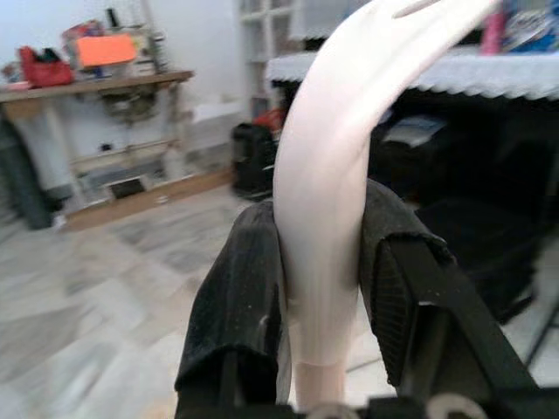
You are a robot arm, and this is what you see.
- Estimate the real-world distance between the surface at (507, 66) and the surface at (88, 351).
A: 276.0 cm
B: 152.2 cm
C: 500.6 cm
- B
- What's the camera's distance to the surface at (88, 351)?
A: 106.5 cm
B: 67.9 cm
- A
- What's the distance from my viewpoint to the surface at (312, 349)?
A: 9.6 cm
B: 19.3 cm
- A
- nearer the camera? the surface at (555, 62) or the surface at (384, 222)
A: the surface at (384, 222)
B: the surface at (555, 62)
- A
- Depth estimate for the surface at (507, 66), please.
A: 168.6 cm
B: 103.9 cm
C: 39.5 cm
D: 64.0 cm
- B
